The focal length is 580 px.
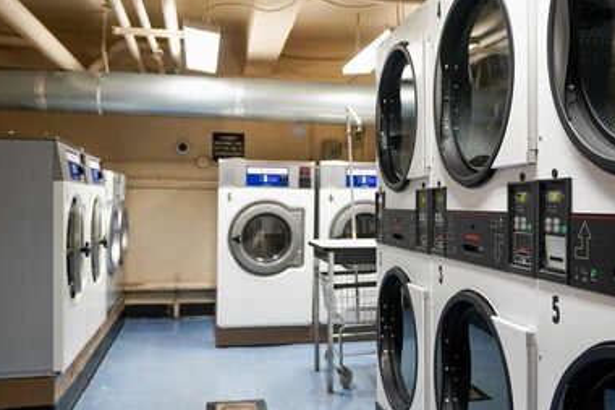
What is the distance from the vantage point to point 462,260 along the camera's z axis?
190 centimetres

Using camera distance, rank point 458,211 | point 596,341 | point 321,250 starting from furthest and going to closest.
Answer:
point 321,250
point 458,211
point 596,341

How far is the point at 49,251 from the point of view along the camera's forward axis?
3.01 meters

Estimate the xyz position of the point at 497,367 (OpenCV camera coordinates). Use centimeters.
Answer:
(64, 55, 192)

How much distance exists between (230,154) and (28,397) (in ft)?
11.9

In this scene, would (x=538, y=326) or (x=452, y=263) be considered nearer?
(x=538, y=326)

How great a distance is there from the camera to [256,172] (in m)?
4.97

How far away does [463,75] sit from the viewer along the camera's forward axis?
2.06m

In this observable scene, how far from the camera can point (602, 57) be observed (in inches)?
51.4

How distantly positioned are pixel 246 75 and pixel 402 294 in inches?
153

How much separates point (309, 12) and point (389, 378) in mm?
3275

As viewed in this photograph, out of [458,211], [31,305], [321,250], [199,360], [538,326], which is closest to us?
[538,326]

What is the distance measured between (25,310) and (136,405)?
37.1 inches

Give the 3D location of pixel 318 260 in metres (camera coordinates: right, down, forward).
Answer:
(0.08, 0.38, 4.05)

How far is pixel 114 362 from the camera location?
4.50m

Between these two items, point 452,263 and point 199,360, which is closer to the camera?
point 452,263

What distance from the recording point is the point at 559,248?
1360 millimetres

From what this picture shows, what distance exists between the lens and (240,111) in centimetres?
502

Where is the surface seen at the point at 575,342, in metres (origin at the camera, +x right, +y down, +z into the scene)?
(0.62, 0.32, 1.29)

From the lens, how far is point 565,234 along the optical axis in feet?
4.35

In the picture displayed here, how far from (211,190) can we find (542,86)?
515cm

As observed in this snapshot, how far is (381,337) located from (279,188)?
7.78ft

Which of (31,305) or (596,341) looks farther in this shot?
(31,305)
